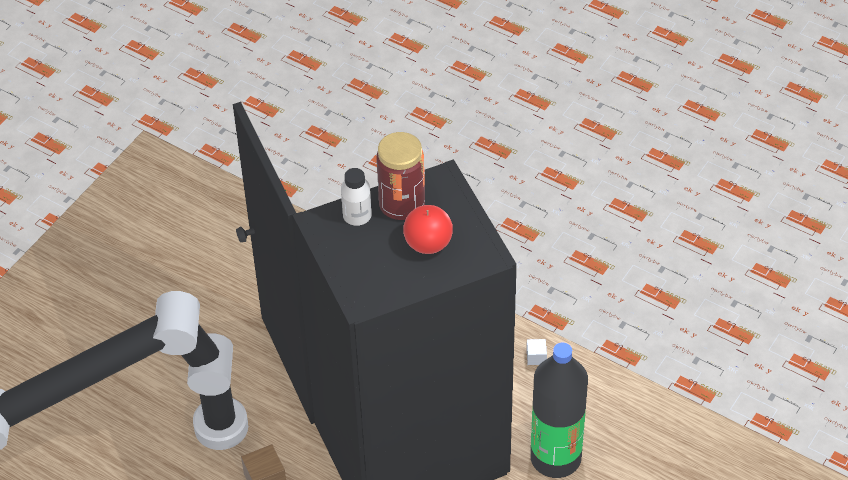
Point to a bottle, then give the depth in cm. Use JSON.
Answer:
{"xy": [558, 413], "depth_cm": 320.3}

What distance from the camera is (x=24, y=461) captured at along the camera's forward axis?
11.139 ft

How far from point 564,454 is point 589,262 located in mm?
1469

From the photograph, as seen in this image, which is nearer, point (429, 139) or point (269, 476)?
point (269, 476)

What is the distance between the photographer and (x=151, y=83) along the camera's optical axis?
5.12 meters

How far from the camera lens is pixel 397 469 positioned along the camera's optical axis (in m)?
3.20

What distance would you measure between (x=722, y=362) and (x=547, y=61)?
1.03 meters

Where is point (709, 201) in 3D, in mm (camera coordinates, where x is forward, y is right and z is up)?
(4841, 699, 94)

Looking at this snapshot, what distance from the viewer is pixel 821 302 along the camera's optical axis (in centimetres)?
464.2

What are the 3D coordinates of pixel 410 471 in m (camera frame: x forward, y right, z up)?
(3.221, -0.022, -0.377)

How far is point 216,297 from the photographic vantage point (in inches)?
142.11

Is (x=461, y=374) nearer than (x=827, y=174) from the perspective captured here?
Yes

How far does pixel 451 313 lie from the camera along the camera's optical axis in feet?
9.63

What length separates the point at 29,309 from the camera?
3600 millimetres

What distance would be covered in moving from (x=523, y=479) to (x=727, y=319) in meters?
1.39

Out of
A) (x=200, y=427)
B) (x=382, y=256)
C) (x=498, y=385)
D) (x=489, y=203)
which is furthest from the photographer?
(x=489, y=203)

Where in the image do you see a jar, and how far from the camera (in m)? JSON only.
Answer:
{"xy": [400, 174], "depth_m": 2.887}

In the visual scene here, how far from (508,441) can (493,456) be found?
0.04 meters

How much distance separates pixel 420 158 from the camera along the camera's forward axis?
2.90 m
